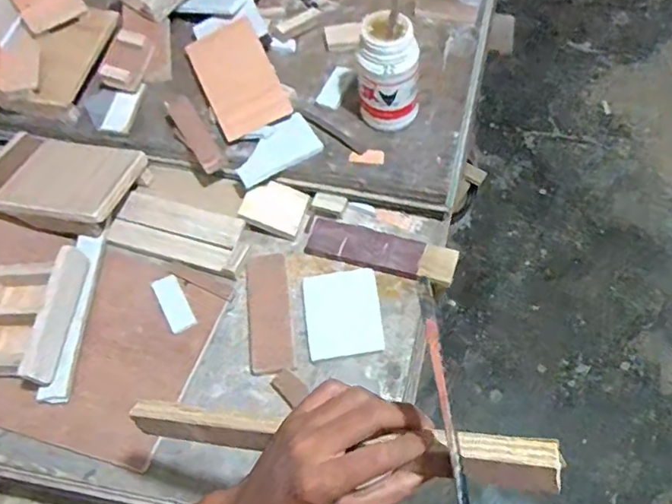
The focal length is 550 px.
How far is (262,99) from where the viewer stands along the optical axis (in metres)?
0.818

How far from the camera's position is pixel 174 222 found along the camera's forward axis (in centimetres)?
76.4

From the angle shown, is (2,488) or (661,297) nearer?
(2,488)

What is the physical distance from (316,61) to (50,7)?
0.380 meters

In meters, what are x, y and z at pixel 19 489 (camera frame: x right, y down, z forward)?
(-0.438, 0.339, 0.796)

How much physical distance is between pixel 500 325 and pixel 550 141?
70.5 cm

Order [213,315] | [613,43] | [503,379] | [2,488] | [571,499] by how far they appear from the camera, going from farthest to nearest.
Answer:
[613,43] > [503,379] > [571,499] > [2,488] > [213,315]

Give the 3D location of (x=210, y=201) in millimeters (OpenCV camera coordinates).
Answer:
(-169, -63, 818)

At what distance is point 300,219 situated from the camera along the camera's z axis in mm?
783

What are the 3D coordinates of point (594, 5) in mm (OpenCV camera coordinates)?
(1001, -925, 2144)

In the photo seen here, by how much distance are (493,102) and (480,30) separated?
106.7 cm

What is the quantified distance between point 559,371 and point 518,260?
1.161ft

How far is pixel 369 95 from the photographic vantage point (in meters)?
0.752

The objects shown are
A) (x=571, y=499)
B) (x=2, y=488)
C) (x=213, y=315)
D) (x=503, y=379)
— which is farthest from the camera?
(x=503, y=379)

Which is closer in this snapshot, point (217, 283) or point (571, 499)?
point (217, 283)

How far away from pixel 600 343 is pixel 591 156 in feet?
2.210

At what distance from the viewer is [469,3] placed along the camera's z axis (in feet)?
2.989

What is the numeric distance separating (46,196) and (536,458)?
0.743m

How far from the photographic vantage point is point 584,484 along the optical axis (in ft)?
4.073

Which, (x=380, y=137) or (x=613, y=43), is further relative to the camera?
(x=613, y=43)

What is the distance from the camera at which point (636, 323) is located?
144.8cm

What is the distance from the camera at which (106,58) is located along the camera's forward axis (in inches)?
33.75

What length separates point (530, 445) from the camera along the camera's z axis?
0.945 feet
